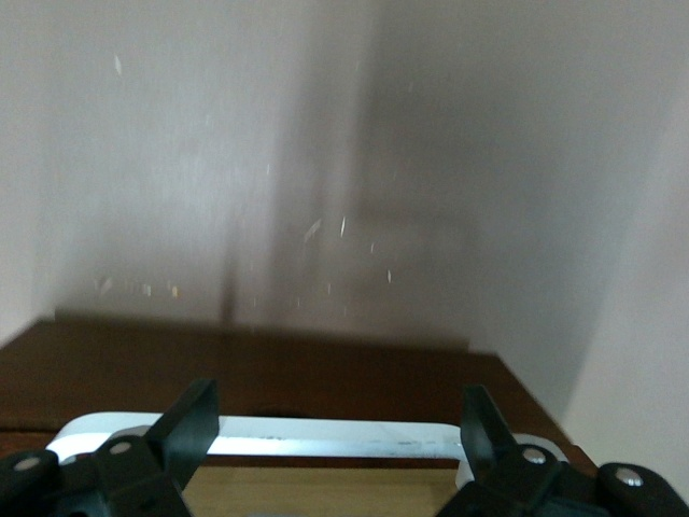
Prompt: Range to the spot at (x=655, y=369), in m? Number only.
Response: 0.354

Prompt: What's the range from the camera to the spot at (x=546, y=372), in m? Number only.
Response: 0.343

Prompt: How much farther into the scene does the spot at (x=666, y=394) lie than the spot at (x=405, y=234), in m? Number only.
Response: 0.068

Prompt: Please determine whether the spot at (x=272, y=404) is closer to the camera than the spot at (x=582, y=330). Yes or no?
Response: Yes.

